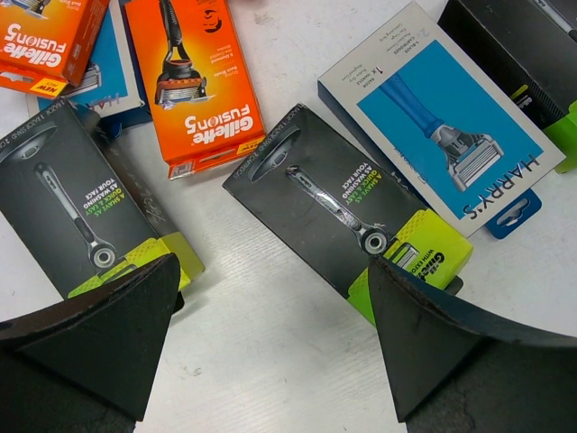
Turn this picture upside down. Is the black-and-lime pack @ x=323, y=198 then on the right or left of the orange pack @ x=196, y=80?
Left
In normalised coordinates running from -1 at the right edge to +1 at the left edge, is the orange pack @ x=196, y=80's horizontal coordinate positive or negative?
Positive
